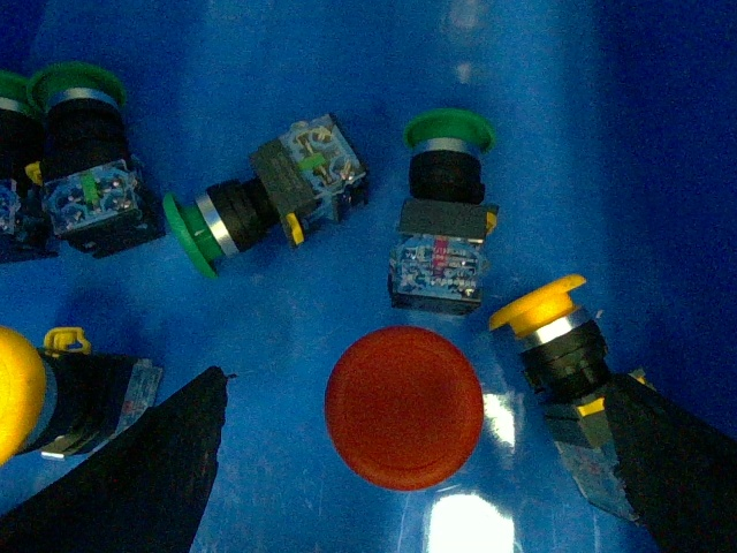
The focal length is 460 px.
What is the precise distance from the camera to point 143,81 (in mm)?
232

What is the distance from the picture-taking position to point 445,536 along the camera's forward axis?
171mm

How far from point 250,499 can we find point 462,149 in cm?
15.9

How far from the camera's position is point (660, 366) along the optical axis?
0.18 m

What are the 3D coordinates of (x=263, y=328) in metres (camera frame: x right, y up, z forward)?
(-0.044, -0.020, 0.194)

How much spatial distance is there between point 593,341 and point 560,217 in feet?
0.23

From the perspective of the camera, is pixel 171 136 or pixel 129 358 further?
pixel 171 136

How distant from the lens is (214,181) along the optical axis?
21.4cm

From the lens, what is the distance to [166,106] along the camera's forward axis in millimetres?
227

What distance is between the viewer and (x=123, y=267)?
0.20 m

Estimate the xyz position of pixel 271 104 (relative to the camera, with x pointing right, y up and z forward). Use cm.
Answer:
(-4.8, 8.8, 22.7)

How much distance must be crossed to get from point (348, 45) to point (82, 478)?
0.23 meters

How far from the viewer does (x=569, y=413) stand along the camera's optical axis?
0.507 ft

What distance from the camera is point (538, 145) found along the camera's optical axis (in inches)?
8.56

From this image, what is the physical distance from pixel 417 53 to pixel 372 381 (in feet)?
0.62

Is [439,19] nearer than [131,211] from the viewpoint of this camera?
No

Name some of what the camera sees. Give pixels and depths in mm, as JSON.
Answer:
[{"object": "red button", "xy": [402, 406], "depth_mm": 110}, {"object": "yellow button", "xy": [540, 310], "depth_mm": 161}]
